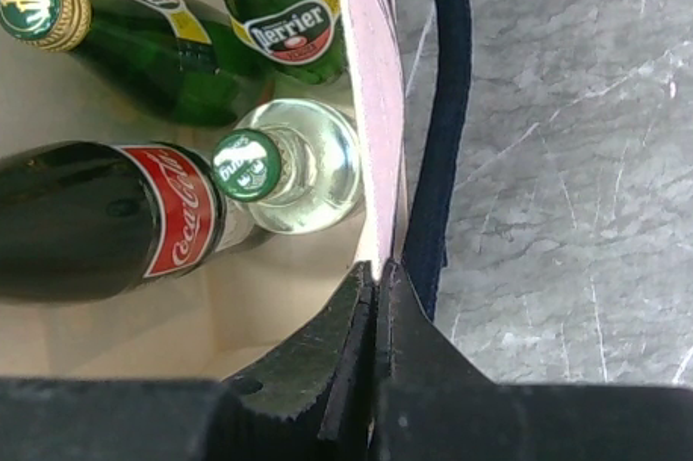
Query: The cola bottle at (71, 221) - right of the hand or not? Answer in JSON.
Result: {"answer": false}
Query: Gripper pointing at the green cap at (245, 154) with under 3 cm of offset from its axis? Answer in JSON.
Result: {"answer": false}
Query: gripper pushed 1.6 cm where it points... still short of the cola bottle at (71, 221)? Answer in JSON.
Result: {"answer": true}
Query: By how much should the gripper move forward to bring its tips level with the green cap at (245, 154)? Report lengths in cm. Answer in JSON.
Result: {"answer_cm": 7}
